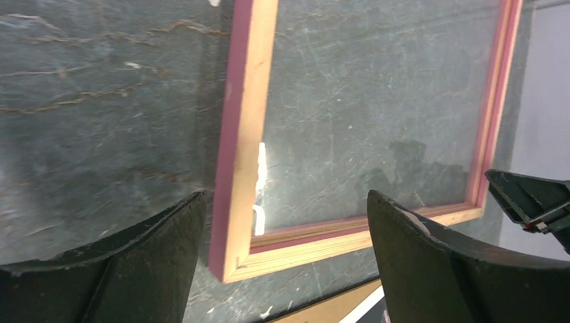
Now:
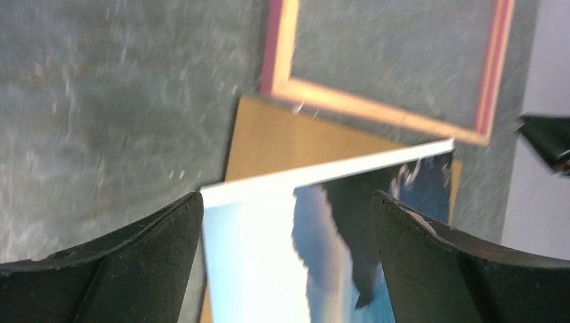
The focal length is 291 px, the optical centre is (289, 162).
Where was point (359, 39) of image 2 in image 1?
[340, 188]
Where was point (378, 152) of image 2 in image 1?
[368, 298]
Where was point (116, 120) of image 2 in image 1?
out of view
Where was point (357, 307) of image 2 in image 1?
out of view
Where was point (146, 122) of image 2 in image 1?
out of view
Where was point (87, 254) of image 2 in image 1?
on the gripper
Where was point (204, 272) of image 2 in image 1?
out of view
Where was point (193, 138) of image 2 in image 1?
out of view
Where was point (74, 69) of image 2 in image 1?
out of view
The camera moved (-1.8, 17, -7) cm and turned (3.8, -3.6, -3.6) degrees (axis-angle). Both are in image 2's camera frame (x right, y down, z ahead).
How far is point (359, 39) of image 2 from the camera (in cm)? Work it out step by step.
Same point in image 1: (340, 188)
Lens distortion: small
Corrected for the turn = (340, 188) rotated by (-3.8, 3.6, 3.6) degrees = (357, 212)
Shift in y = 212 - 39 = 173 px
Pixels from centre = 212 - 162 = 50 px
Depth = (focal length · move down - pixels from centre · move ahead) / shift = (291 · 17 - 50 · (-7)) / 173 = (4947 - (-350)) / 173 = 5297 / 173 = 30.6 cm
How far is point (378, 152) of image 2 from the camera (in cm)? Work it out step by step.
Same point in image 1: (368, 298)
Lens distortion: small
Corrected for the turn = (368, 298) rotated by (-3.8, 3.6, 3.6) degrees = (381, 331)
Shift in y = 331 - 152 = 179 px
Pixels from centre = 331 - 162 = 169 px
Depth = (focal length · move down - pixels from centre · move ahead) / shift = (291 · 17 - 169 · (-7)) / 179 = (4947 - (-1183)) / 179 = 6130 / 179 = 34.2 cm
